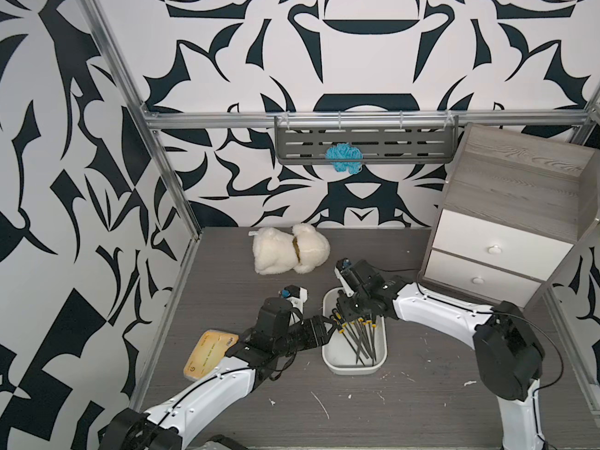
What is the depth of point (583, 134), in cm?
97.0
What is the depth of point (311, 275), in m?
1.084
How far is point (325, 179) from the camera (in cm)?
112.2
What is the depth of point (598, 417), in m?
0.868
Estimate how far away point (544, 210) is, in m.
0.840
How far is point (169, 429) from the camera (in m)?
0.437
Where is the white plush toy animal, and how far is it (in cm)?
(275, 251), 101.0 cm
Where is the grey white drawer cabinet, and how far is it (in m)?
(512, 210), 0.832 m
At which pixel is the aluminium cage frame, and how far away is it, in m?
(151, 120), 0.926 m
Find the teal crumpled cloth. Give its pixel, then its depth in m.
(340, 150), 0.923 m
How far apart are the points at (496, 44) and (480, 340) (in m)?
0.720
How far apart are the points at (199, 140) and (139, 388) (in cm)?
69.7
